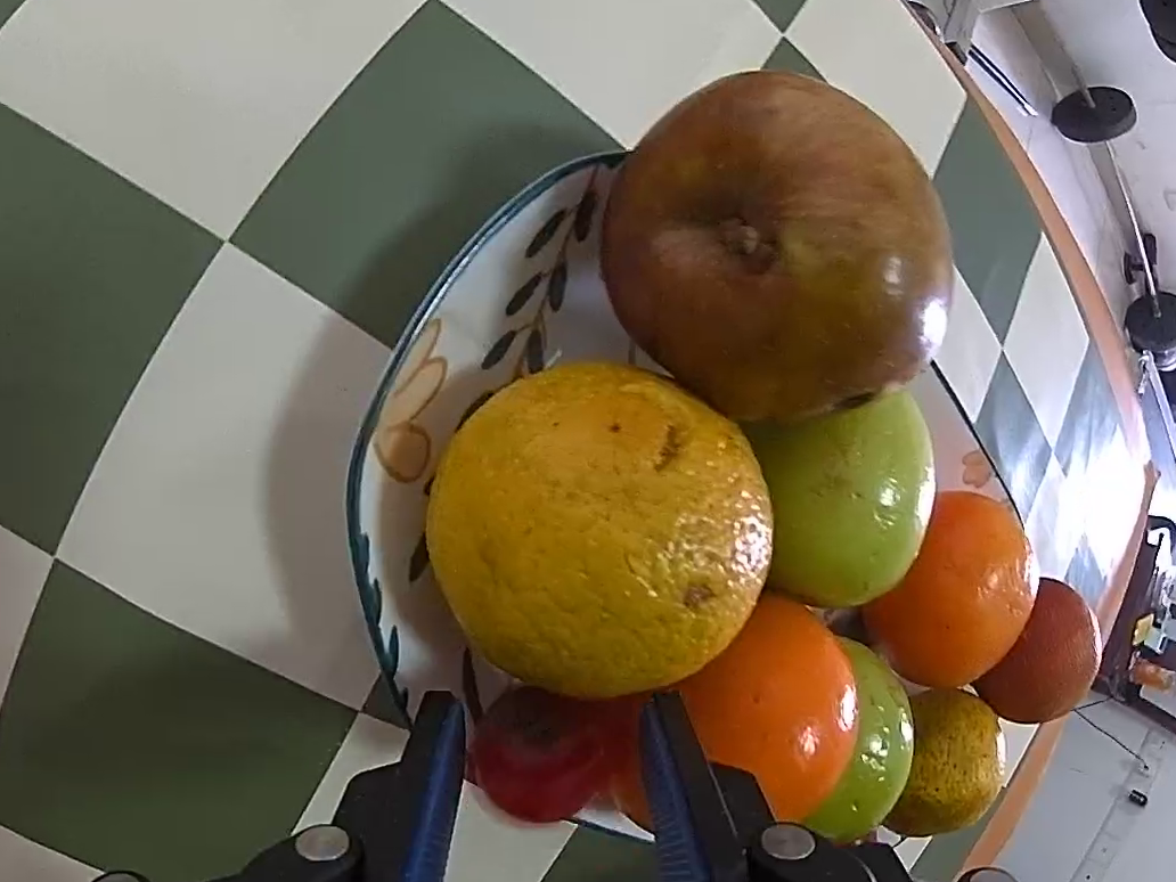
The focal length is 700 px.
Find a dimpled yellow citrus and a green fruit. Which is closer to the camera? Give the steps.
Dimpled yellow citrus: pixel (595, 511), depth: about 10.7 cm
Green fruit: pixel (848, 480), depth: about 14.6 cm
Comparison: 10.7 < 14.6
Closer: dimpled yellow citrus
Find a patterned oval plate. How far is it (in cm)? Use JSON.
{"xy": [519, 300], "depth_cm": 13.7}
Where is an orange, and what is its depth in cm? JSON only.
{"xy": [955, 614], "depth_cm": 18.5}
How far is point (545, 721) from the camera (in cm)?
13.1
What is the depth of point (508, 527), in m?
0.11
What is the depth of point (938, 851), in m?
0.33
